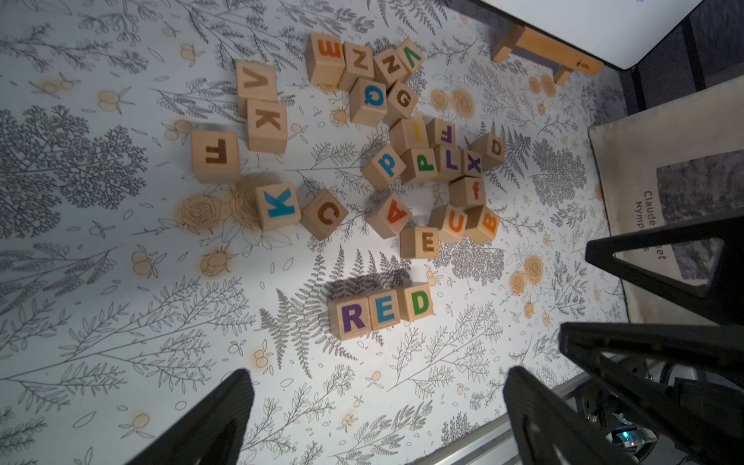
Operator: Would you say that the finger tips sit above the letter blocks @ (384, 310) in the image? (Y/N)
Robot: N
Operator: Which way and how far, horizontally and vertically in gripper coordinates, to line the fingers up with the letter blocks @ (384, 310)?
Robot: 0.008 m right / 0.079 m down
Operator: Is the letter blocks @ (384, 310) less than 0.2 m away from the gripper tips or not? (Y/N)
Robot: Y
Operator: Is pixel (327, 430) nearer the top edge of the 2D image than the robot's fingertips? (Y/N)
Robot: N
